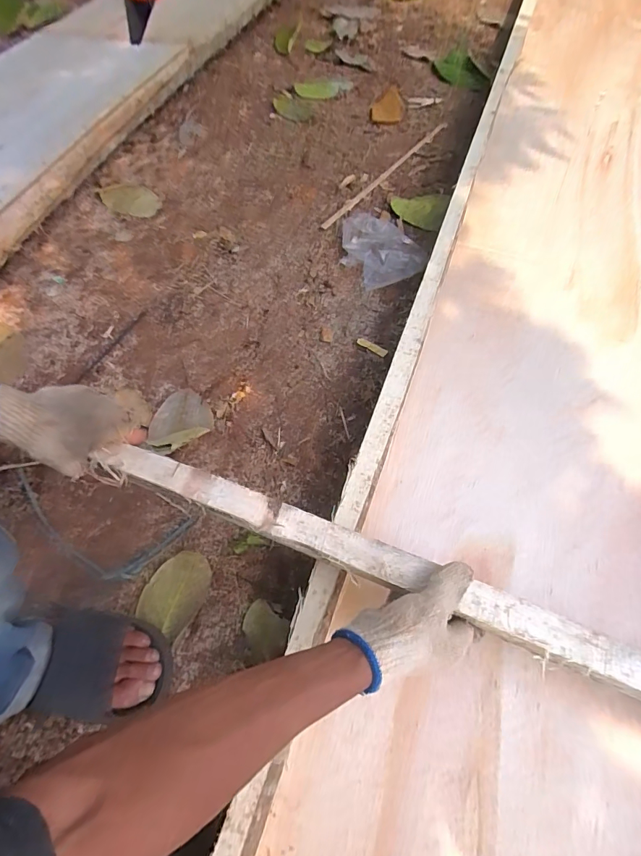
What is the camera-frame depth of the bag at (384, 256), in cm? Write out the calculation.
Opposite edges: (342, 258), (427, 258)
True size across the line of sight ≈ 16.7 cm
Size in the image = 427 - 342 = 85 px
Focal length ≈ 410 px
Distance = focal length × true size / size in the image = 410 × 16.7 / 85 = 80.6 cm
